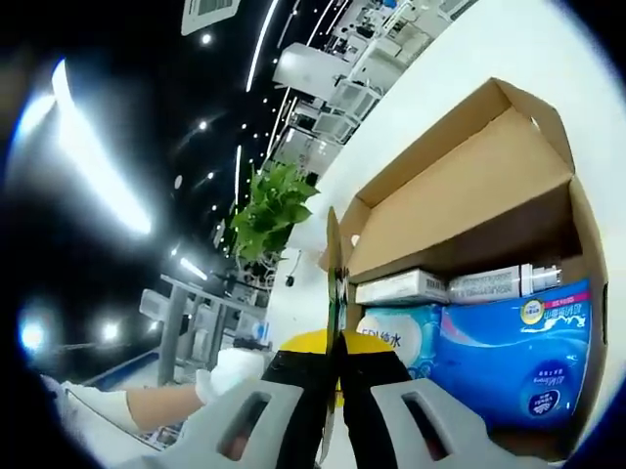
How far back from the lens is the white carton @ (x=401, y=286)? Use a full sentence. The white carton @ (x=401, y=286) sits 20.5 centimetres from the camera.
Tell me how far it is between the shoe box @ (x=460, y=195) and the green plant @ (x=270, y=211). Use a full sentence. The shoe box @ (x=460, y=195) and the green plant @ (x=270, y=211) sit about 53.9 centimetres from each other.
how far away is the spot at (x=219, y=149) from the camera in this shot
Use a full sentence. The spot at (x=219, y=149) has a depth from the camera of 331.0 centimetres.
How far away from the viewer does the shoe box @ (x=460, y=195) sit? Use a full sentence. The camera is separated from the shoe box @ (x=460, y=195) by 15.1 centimetres.
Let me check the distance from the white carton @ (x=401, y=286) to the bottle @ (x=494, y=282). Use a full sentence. Measured point to point, the white carton @ (x=401, y=286) and the bottle @ (x=494, y=282) are 9.8 centimetres apart.
